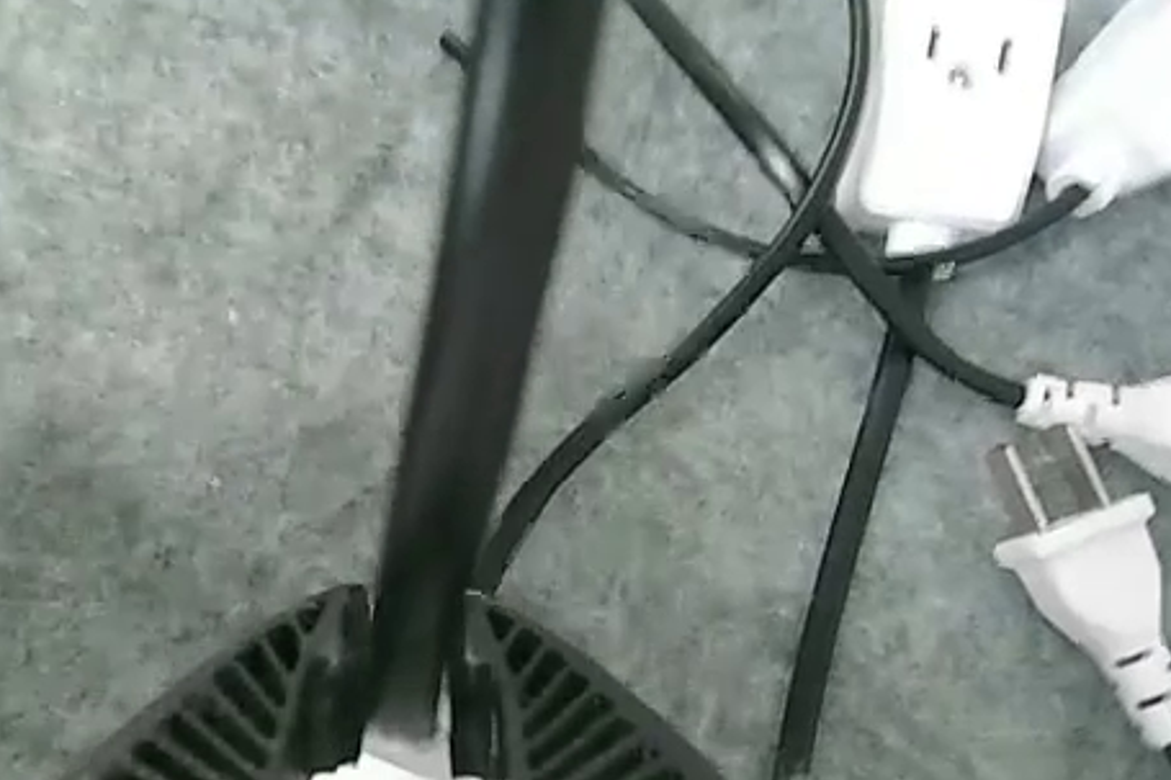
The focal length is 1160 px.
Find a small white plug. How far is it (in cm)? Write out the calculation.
Location: (1082, 554)
Endpoints: (1053, 627), (1151, 546)
Size in the image = sqrt((1151 - 1053)**2 + (627 - 546)**2) = 127 px
Physical size ~ 2.0 cm
Distance from the camera = focal length * physical size / size in the image = 1160 * 2.0 / 127 = 18.3 cm
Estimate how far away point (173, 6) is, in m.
0.227
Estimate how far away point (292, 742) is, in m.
0.103
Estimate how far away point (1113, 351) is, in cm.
21.0
